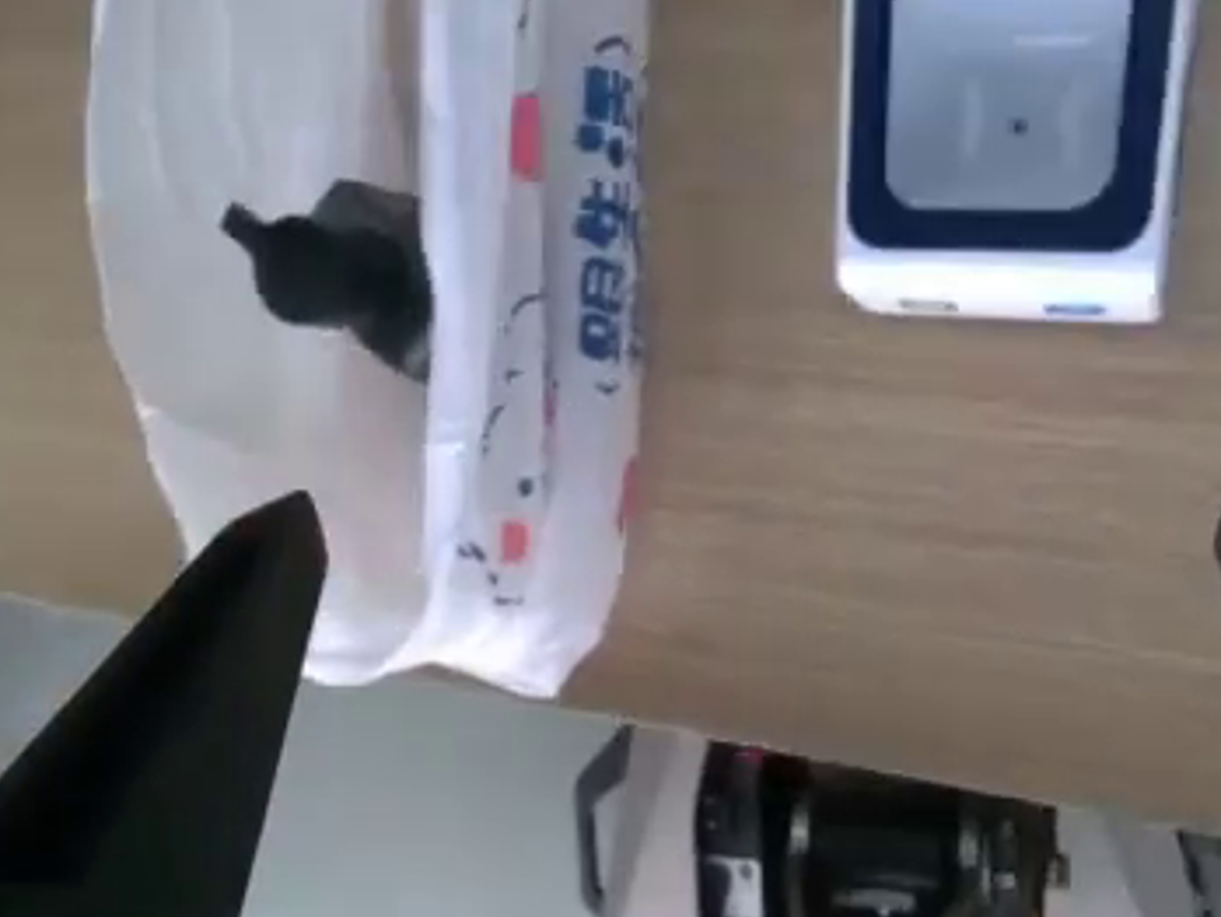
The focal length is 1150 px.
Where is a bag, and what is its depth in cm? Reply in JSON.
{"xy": [442, 78], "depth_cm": 30.7}
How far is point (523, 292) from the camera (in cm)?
34.7
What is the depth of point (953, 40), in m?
0.31
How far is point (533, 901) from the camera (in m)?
1.34
